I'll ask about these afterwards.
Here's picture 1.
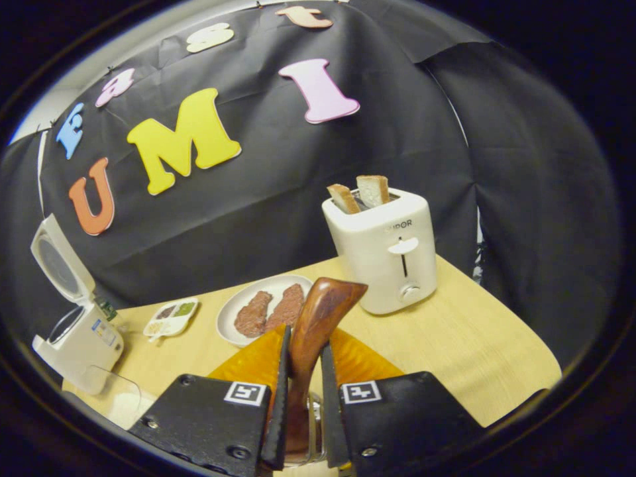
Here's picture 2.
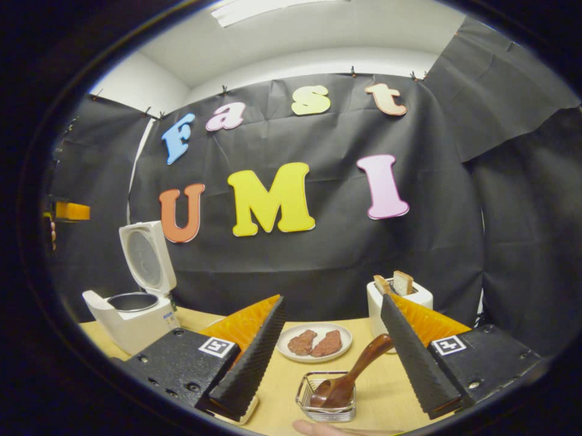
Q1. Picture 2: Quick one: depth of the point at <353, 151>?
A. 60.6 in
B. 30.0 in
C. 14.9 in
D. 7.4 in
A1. B

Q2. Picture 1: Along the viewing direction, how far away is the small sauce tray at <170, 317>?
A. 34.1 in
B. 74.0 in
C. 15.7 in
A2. C

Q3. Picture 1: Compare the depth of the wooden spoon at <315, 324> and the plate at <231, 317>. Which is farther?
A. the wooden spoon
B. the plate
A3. B

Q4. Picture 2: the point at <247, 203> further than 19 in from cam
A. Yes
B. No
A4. A

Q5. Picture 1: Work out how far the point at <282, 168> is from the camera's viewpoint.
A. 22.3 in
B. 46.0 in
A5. A

